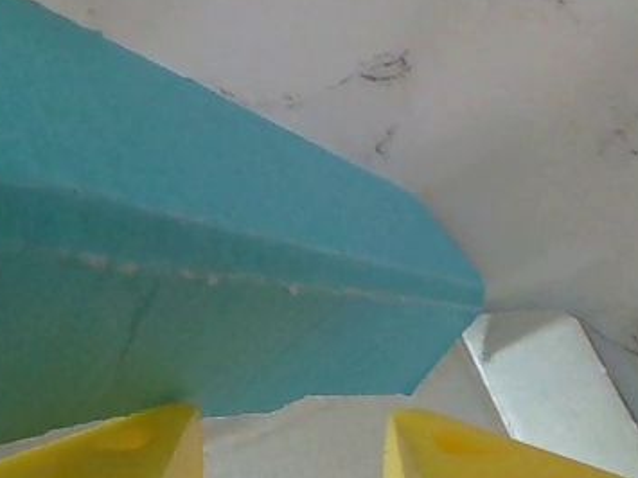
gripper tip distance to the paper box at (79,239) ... 5.2 centimetres
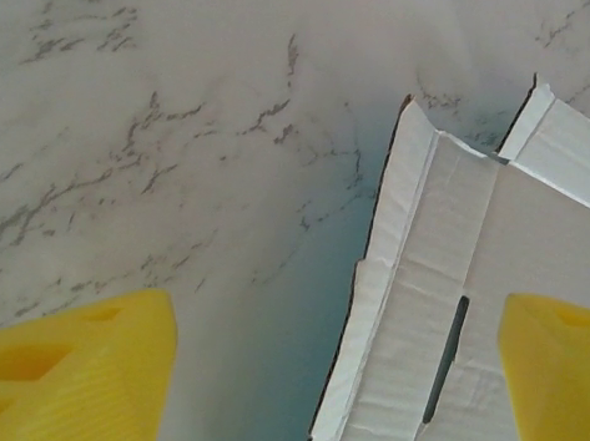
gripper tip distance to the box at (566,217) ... 11.9 centimetres
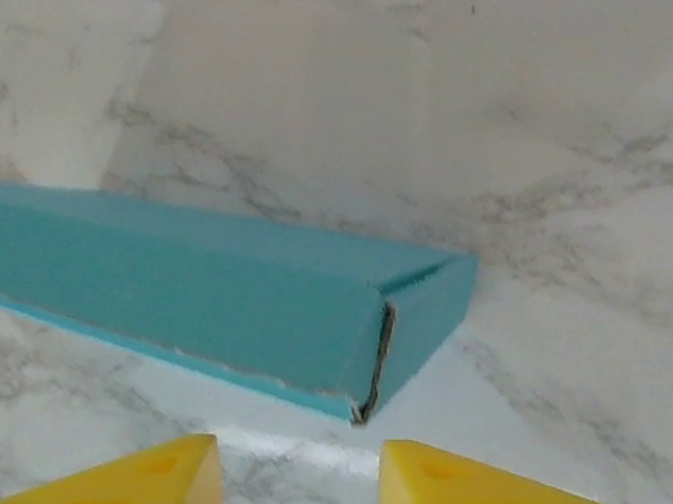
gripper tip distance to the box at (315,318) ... 4.3 centimetres
